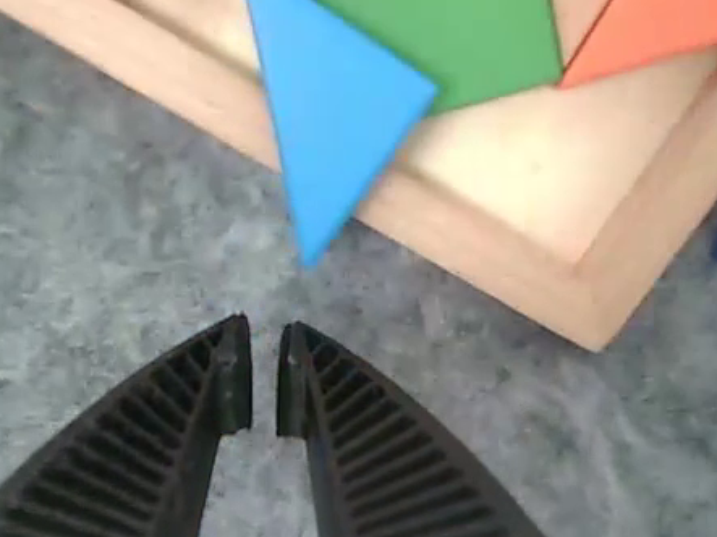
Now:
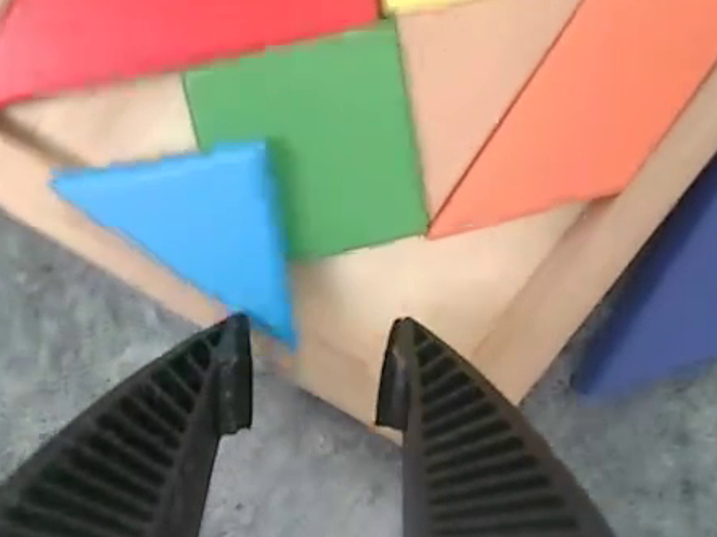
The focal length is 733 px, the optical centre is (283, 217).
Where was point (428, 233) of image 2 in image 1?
[561, 82]
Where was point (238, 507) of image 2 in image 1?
hidden
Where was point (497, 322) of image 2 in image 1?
[632, 188]
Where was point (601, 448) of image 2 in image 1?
out of view
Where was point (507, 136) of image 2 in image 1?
out of view
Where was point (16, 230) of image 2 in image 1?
[112, 103]
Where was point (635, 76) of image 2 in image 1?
out of view
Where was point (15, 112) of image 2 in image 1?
out of view
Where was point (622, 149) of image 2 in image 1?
out of view
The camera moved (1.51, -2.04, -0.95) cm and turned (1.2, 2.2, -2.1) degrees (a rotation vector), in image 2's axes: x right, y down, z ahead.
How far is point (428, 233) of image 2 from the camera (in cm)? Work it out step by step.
Match in image 1: (561, 82)
Lens distortion: small
Without the rotation = (561, 82) rotated by (-1.2, -2.2, 2.1) degrees = (533, 109)
Disparity in y = 109 − 233 = -124 px
Pixels from centre = 109 − 217 = -108 px
Depth = (focal length × move down − pixels from centre × move ahead) ÷ disparity = (733 × (-2.04) − (-108) × (-0.95)) ÷ (-124) = (-1495.32 − 102.6) ÷ (-124) = -1597.92 ÷ (-124) = 12.9 cm
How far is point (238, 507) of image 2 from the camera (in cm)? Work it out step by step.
Match in image 1: hidden, so can't triangulate
Depth by eye ≈ 15.1 cm
